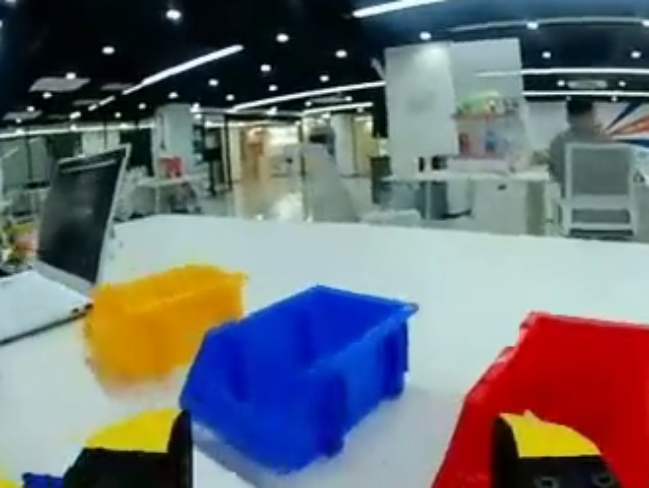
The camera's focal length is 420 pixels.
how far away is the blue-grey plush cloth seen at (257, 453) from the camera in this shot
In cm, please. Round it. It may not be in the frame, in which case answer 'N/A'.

N/A

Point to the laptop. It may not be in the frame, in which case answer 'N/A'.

(56, 264)

